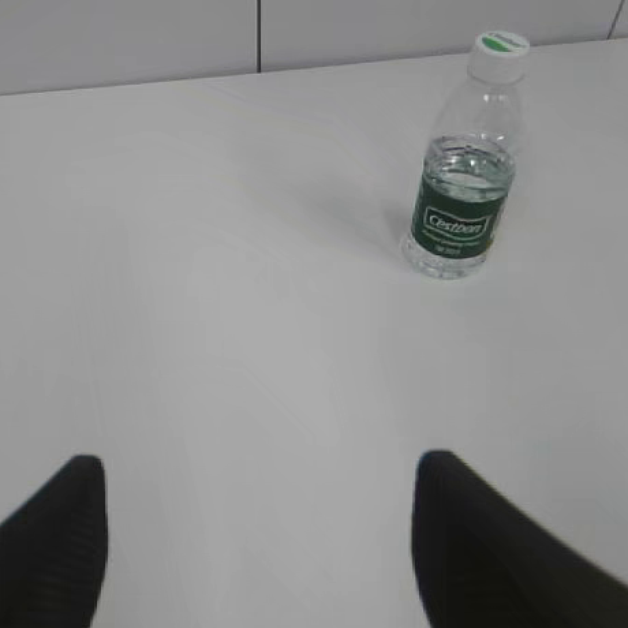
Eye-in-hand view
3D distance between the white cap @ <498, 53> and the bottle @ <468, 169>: 72 mm
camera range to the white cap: 410 mm
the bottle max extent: 168 mm
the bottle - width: 58 mm
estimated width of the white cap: 32 mm
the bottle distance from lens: 443 mm
